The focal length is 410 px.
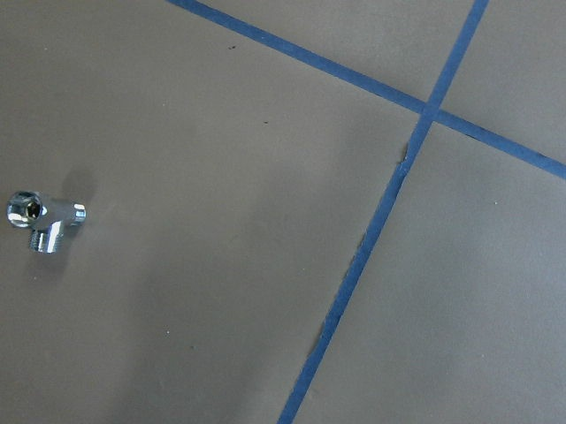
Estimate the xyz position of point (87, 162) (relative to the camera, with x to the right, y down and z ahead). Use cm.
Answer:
(-15.2, -3.8, 31.5)

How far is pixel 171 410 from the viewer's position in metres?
0.300

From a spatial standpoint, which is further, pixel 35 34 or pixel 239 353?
pixel 35 34

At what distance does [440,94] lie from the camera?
31.0 cm

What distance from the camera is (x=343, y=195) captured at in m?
0.307

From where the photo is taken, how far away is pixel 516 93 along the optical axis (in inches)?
12.17

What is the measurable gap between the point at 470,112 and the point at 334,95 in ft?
0.339

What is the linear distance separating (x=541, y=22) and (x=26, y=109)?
0.405 meters

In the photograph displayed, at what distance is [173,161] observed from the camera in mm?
313

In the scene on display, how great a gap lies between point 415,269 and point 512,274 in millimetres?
71

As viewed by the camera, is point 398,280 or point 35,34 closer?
point 398,280

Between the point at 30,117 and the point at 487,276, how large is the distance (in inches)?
14.52

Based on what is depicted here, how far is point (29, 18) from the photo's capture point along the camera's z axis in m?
0.325

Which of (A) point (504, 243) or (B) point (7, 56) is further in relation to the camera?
(B) point (7, 56)

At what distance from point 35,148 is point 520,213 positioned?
37.2 centimetres

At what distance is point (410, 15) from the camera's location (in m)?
0.316

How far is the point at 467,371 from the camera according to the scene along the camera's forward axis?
29.6cm

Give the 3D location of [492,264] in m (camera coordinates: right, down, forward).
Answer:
(0.153, 0.040, 0.301)

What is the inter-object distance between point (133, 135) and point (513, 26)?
0.998 feet

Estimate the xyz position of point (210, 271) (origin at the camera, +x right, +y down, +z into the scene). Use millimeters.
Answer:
(-55, 46, 306)

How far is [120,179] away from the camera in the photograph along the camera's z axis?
12.33 inches
